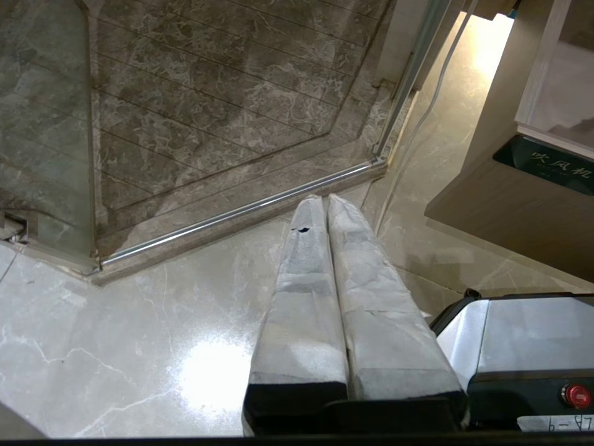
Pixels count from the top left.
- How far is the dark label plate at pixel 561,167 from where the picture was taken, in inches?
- Roughly 13.3 in from the viewpoint.
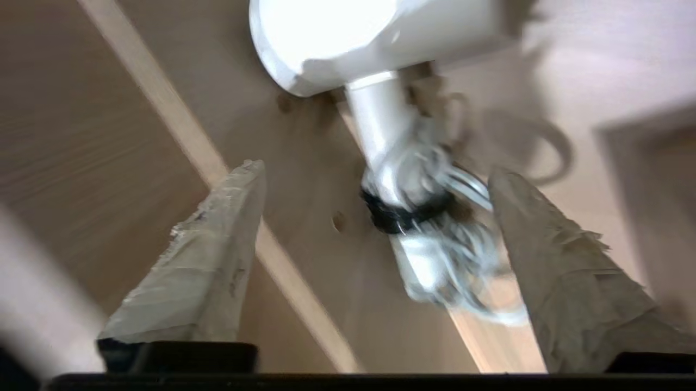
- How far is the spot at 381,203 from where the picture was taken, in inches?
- Roughly 9.0 in from the viewpoint.
